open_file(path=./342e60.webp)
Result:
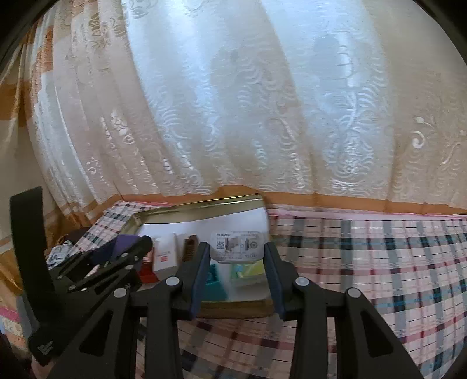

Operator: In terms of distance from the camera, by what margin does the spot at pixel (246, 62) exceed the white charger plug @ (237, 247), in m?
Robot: Roughly 0.082 m.
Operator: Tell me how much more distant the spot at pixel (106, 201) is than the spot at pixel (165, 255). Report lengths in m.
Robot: Roughly 0.299 m.
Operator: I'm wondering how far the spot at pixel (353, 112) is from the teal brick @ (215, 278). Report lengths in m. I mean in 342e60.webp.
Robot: Roughly 0.285 m.
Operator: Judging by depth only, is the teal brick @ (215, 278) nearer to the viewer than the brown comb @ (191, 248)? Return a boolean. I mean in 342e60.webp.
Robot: True
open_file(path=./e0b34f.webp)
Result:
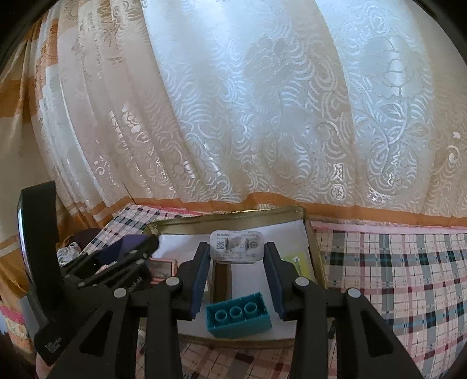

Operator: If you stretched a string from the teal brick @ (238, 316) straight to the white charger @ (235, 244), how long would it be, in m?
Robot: Roughly 0.095 m.
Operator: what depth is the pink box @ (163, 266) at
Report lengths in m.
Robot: Roughly 0.221 m.
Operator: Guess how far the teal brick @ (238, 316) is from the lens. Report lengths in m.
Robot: Roughly 0.152 m.
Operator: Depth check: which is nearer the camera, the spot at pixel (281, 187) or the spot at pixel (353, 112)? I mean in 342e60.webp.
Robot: The spot at pixel (353, 112).
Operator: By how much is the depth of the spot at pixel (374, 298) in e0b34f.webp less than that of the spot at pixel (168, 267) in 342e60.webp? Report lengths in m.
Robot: 0.085 m.
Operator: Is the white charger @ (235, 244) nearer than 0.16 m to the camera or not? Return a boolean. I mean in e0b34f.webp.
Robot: True
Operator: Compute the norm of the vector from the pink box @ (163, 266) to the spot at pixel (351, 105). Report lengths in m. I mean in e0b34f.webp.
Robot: Roughly 0.330 m.
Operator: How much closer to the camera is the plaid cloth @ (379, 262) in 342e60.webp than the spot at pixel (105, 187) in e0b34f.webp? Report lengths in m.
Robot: 0.302 m.
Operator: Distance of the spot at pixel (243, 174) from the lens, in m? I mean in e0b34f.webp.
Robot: Roughly 0.328 m.
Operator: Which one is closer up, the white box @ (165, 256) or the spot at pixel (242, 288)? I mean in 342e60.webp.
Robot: The spot at pixel (242, 288).
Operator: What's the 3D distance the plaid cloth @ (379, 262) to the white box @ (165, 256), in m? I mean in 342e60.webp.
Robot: Roughly 0.332 m.
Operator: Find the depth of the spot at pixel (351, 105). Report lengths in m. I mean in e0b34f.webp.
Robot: Roughly 0.171 m.
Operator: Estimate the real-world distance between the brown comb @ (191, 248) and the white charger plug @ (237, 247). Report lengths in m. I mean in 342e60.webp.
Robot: Roughly 0.189 m.
